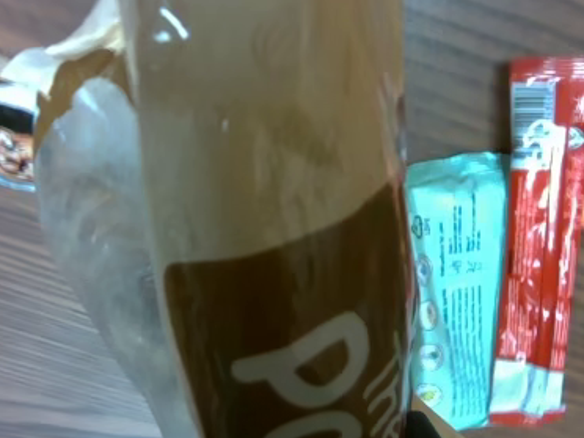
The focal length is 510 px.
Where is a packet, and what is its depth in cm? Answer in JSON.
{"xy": [556, 83], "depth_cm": 19.0}
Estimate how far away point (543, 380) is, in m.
0.217
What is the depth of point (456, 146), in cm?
21.9
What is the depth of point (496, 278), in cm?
21.7
